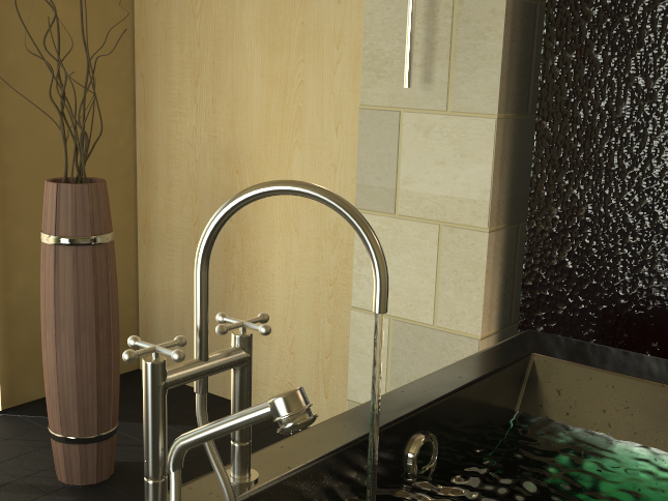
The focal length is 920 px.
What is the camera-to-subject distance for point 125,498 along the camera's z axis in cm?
287

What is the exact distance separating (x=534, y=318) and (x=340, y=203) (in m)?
1.46

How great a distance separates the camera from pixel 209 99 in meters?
3.57

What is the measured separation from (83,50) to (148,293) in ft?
3.41

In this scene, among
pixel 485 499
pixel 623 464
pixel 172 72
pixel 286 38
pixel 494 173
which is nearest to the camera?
pixel 485 499

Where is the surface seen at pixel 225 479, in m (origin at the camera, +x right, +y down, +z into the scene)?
(-0.15, 0.32, 1.26)

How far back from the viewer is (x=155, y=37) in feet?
12.2

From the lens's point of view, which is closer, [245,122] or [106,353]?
[106,353]

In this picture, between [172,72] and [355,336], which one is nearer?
[355,336]

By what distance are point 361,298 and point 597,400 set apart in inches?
41.4

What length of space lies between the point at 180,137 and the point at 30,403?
1.21 metres

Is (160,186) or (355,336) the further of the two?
(160,186)

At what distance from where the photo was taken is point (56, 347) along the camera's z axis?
9.28 ft

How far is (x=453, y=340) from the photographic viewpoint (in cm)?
264

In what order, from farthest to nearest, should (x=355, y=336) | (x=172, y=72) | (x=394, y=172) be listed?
(x=172, y=72), (x=355, y=336), (x=394, y=172)

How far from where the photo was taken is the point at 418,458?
5.45 feet

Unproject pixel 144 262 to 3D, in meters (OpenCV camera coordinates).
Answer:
(-0.81, 0.05, 3.95)

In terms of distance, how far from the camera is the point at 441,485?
1606 millimetres

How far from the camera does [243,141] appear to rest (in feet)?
11.5

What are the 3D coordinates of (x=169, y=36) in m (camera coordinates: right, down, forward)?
(-0.65, -0.84, 3.66)

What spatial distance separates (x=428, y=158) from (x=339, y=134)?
2.16 ft

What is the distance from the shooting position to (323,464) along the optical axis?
4.73 feet

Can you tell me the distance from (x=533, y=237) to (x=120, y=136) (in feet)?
6.57
